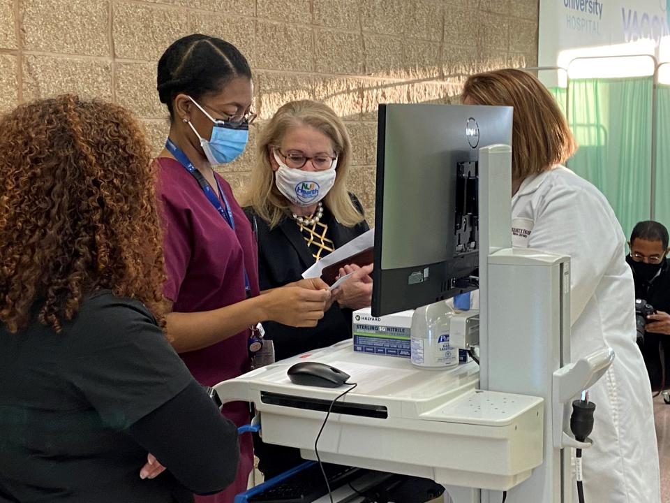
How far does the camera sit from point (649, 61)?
666 cm

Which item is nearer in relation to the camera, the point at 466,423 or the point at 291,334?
the point at 466,423

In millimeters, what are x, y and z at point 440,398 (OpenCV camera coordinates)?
(171, 238, 1333)

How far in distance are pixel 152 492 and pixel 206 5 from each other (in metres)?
2.31

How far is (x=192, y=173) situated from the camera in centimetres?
175

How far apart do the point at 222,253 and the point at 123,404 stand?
24.1 inches

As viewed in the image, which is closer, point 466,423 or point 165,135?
point 466,423

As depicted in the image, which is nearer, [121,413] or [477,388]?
[121,413]

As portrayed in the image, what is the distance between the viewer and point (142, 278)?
3.90 ft

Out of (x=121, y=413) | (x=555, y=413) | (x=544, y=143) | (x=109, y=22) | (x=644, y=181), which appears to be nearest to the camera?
(x=121, y=413)

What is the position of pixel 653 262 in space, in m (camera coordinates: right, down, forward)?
(1.58, 0.05, 4.09)

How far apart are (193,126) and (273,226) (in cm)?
43

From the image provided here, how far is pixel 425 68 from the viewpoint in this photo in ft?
14.3

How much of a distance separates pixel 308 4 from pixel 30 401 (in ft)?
9.18

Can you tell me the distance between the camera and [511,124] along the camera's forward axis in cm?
175

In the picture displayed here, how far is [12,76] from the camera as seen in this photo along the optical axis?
2.48 m

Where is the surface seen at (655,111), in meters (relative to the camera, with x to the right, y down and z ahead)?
(1.90, -0.83, 4.87)

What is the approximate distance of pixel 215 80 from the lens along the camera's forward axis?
1758 mm

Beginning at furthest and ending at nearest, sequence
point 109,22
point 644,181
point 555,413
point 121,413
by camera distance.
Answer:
point 644,181
point 109,22
point 555,413
point 121,413

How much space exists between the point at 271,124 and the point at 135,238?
43.0 inches

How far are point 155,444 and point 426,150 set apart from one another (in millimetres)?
649

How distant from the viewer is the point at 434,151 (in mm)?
1418

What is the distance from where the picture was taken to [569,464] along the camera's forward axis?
1.48 m
